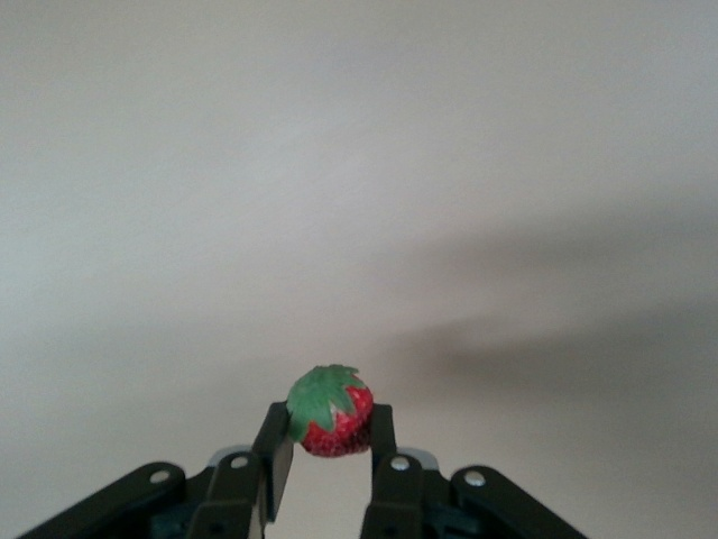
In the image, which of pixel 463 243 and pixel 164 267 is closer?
pixel 463 243

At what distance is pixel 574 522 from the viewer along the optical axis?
252mm

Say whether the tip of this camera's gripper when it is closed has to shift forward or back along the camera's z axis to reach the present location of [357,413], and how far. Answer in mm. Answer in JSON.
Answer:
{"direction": "back", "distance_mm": 19}

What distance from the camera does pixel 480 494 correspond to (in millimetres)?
103

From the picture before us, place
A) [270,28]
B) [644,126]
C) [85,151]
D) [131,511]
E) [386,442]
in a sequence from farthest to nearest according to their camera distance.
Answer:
[85,151], [270,28], [644,126], [386,442], [131,511]

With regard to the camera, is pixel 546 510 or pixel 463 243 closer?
pixel 546 510

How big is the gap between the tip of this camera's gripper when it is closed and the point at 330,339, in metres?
0.101

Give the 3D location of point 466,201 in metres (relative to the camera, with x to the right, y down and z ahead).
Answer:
(0.056, -0.038, 0.234)

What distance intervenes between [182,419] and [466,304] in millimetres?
203

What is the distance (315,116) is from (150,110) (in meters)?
0.103

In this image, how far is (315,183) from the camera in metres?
0.248

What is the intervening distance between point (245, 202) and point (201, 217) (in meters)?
0.031

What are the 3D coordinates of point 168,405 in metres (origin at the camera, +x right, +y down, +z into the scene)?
(-0.131, 0.091, 0.292)

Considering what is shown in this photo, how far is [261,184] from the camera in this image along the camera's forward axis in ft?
0.835

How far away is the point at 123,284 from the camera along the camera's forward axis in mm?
283

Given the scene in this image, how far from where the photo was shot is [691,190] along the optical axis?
213mm

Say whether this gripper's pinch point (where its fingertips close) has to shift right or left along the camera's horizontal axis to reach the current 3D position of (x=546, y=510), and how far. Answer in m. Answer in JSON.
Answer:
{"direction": "right", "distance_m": 0.053}

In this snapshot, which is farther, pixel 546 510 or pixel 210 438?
pixel 210 438

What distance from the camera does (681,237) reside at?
21.7cm

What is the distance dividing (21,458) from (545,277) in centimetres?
39.2

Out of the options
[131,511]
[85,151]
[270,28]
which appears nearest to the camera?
[131,511]

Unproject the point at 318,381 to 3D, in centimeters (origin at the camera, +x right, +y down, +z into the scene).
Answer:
(-1.5, 3.9, 15.3)

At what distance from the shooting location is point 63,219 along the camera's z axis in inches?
11.17

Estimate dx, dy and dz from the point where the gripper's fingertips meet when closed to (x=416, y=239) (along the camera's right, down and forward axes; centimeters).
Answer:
(4.1, -7.7, 7.9)

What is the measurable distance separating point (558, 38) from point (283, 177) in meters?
0.160

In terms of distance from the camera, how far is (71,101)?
0.269 meters

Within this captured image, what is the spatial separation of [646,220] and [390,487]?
19.5cm
